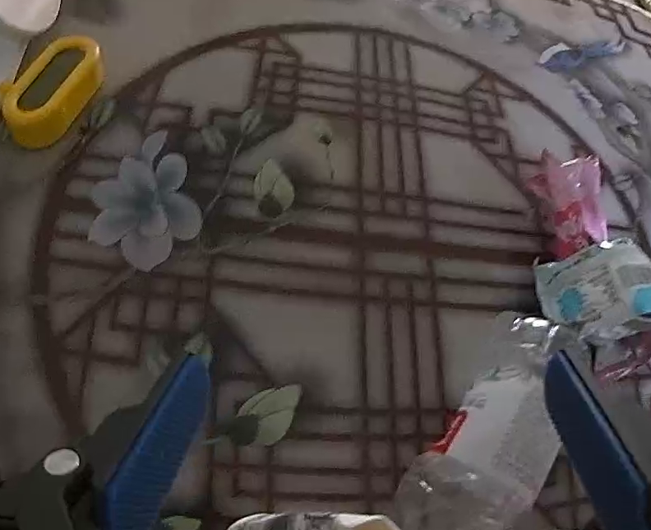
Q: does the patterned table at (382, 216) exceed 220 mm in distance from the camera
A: yes
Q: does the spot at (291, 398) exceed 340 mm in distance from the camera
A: no
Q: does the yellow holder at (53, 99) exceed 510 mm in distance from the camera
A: no
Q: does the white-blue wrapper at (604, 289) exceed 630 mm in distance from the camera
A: no
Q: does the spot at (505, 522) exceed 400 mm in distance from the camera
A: no
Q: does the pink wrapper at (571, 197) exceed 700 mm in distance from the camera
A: no
